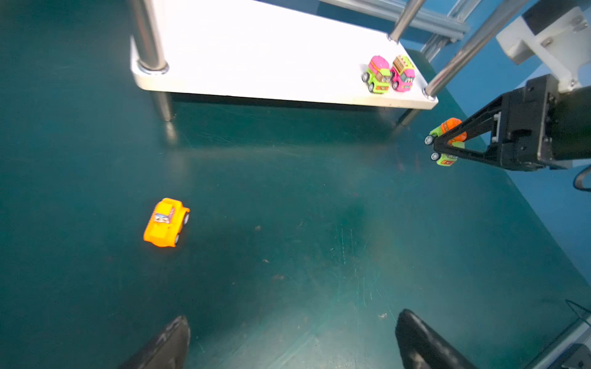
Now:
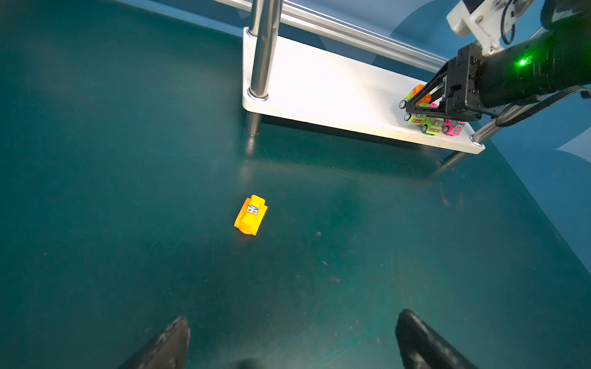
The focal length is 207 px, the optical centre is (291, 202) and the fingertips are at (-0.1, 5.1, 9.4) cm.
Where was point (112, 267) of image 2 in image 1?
out of view
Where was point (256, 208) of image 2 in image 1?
[165, 216]
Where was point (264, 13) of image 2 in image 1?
out of view
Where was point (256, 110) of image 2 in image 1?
[156, 88]
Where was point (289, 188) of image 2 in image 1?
[218, 179]
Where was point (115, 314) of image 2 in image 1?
out of view
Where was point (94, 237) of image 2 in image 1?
out of view
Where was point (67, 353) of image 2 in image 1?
out of view
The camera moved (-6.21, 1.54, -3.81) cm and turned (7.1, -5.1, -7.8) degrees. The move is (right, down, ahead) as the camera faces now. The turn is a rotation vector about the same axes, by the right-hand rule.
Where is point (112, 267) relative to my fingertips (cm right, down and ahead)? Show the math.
Match in image 1: out of view, so can't triangulate
Depth ≈ 20.1 cm
Right of the camera ≈ -17.4 cm
Down from the camera ≈ 5.8 cm
From the fingertips = (right, down, depth) - fingertips = (-17.4, 5.8, 20.1) - (-0.1, 5.1, 9.4) = (-17.3, 0.7, 10.7) cm
Between the fingers? no
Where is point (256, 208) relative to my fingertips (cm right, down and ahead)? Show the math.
Match in image 1: (165, 216)
Lens distortion: small
Corrected for the turn = (165, 216) rotated by (-7.1, 5.1, 7.8) degrees = (185, 225)
Shift in x = 185 - 256 = -71 px
Pixels from centre = 185 - 291 = -106 px
Depth = (focal length * move right - pixels from centre * move ahead) / shift = (207 * (-6.21) - (-106) * (-3.81)) / (-71) = (-1285.47 - 403.86) / (-71) = -1689.33 / (-71) = 23.8 cm
Right of the camera = (x - centre x) * depth / focal length = (256 - 291) * 23.8 / 207 = -4.0 cm
Down from the camera = (y - centre y) * depth / focal length = (208 - 202) * 23.8 / 207 = 0.7 cm
From the fingertips = (right, down, depth) - fingertips = (-4.0, 0.7, 23.8) - (-0.1, 5.1, 9.4) = (-3.9, -4.4, 14.4) cm
Between the fingers? no
